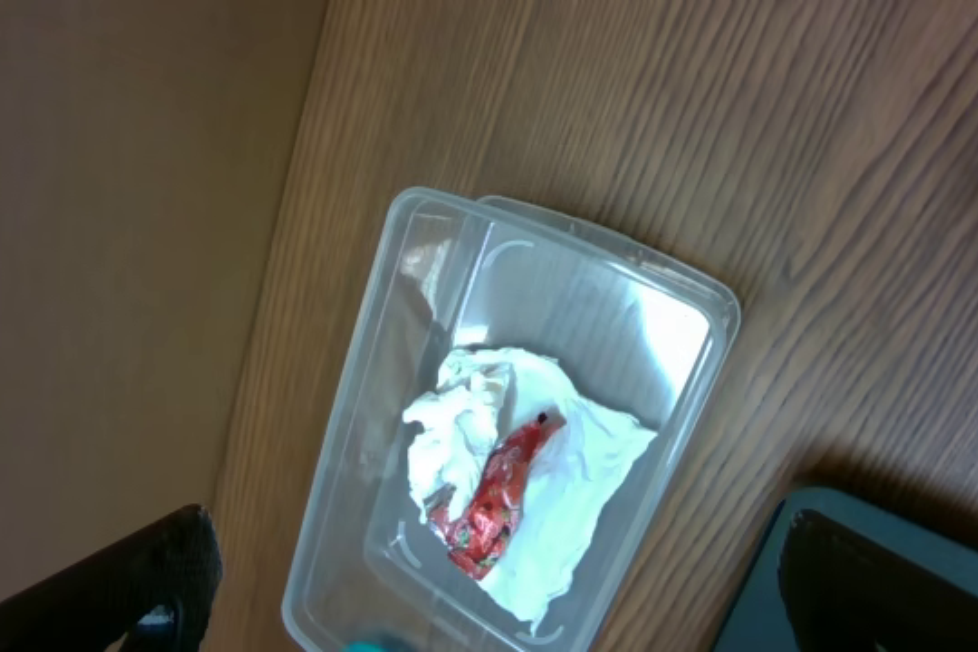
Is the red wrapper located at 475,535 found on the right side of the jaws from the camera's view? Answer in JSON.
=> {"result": false}
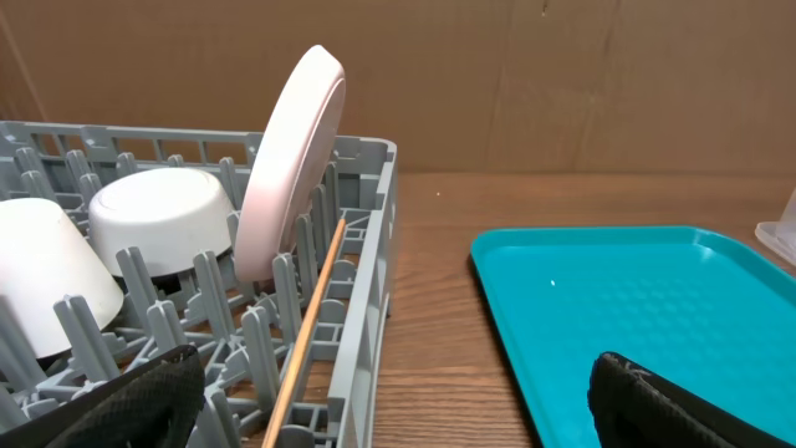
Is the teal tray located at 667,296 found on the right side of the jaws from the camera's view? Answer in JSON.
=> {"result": true}
